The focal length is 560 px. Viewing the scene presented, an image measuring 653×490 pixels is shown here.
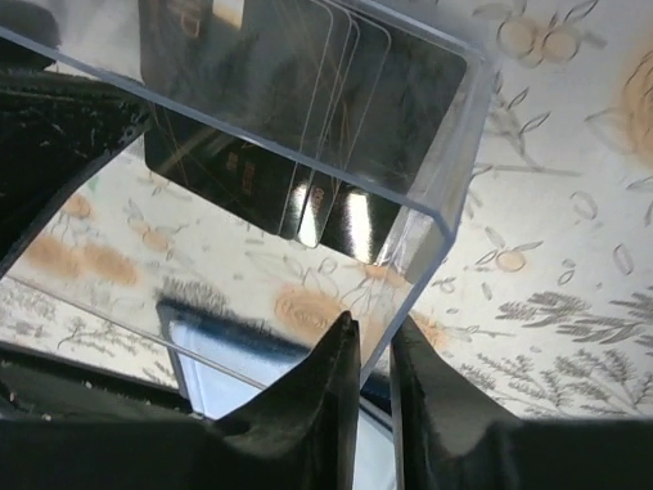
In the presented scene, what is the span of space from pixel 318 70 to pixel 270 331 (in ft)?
0.529

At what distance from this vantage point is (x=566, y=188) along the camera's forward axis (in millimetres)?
154

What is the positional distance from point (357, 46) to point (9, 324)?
1.111ft

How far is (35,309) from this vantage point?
34.6cm

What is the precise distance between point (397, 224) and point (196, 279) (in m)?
0.118

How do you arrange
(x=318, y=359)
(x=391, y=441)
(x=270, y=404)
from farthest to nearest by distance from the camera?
(x=391, y=441) → (x=318, y=359) → (x=270, y=404)

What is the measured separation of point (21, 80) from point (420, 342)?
0.101 meters

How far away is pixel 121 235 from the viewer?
25.4 centimetres

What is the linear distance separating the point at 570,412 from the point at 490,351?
0.163ft

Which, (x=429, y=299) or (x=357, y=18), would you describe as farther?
(x=429, y=299)

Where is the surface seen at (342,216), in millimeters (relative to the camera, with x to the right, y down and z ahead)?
(5, -9, 175)

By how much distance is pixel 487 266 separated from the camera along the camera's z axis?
0.187m

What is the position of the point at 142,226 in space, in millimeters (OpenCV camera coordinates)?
(-77, -8, 243)

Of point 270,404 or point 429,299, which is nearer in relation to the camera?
point 270,404

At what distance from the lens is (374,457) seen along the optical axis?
0.270 m

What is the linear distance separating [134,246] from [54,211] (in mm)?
115

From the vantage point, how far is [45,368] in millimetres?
417

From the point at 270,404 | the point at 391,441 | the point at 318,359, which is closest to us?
the point at 270,404

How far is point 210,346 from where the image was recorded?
28.0 centimetres

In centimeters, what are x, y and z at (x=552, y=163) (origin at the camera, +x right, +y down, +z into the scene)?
(6.3, -2.3, 15.0)

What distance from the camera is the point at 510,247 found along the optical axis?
17.7cm

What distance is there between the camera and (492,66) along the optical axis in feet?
0.449

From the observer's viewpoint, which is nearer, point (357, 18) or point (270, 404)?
point (270, 404)
